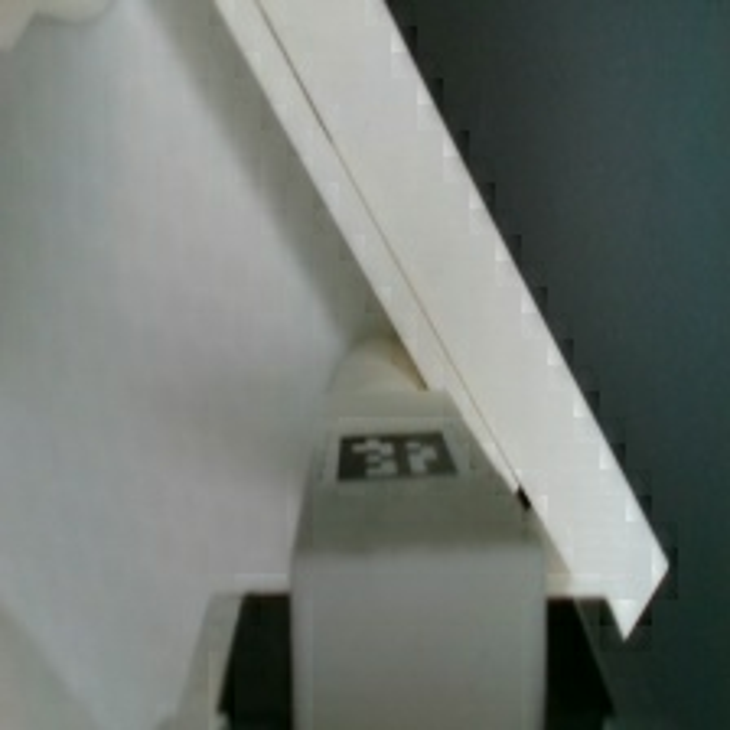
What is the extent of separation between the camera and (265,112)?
15.3 cm

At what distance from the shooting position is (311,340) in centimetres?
16.3

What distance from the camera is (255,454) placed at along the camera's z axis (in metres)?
0.17

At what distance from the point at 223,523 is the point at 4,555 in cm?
7.1

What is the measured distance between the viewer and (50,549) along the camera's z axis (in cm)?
16.8

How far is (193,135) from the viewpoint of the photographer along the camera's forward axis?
0.15 metres

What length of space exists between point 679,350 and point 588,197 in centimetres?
4.5

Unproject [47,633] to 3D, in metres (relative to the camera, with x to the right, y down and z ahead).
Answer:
(-0.108, 0.051, 0.172)

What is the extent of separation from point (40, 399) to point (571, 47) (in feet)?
0.57

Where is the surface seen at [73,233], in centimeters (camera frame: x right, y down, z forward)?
(-8.9, -2.1, 15.5)

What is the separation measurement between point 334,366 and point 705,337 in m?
0.12

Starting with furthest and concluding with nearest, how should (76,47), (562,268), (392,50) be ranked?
1. (562,268)
2. (76,47)
3. (392,50)

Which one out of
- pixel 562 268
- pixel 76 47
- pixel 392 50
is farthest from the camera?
pixel 562 268

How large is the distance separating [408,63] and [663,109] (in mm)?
90

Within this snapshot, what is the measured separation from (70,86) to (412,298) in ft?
0.34

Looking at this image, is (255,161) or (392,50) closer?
(392,50)

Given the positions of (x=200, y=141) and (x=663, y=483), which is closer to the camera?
(x=200, y=141)

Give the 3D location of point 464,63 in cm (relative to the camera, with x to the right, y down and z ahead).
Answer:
(2.8, -5.0, 15.6)

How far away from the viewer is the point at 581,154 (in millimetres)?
162

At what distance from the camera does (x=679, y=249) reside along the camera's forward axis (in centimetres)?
16.8

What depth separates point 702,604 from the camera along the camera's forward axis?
188 mm

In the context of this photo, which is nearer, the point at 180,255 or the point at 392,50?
the point at 392,50

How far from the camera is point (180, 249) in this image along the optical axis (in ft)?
0.52
